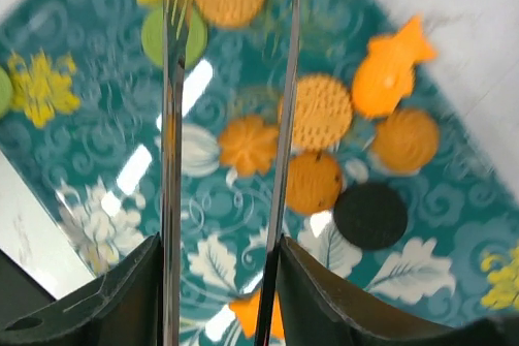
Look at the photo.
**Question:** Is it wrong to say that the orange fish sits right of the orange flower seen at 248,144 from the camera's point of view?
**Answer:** no

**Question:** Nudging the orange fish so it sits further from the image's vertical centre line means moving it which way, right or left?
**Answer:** right

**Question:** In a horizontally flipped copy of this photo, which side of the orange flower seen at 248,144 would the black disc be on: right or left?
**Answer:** left

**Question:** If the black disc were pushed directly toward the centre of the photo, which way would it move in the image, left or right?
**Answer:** left

